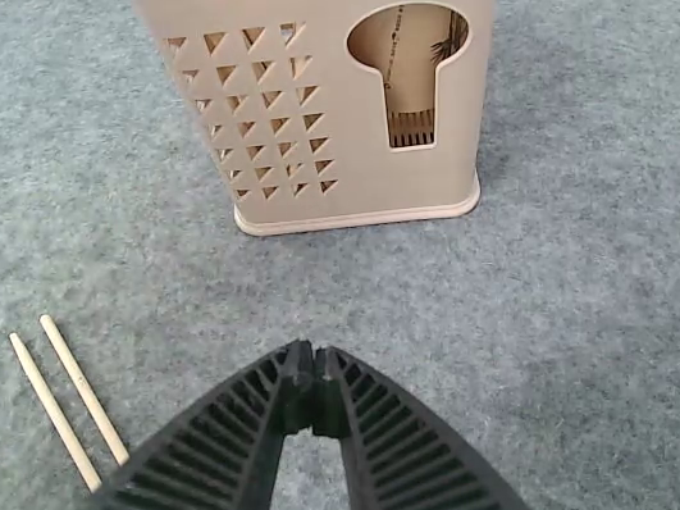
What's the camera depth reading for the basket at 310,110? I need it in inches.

The camera is separated from the basket at 310,110 by 10.4 inches.

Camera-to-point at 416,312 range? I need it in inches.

Relative to the camera, the point at 416,312 sits at a depth of 11.6 inches.

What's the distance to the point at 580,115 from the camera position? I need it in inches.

Along the camera's viewing axis, the point at 580,115 is 14.0 inches out.

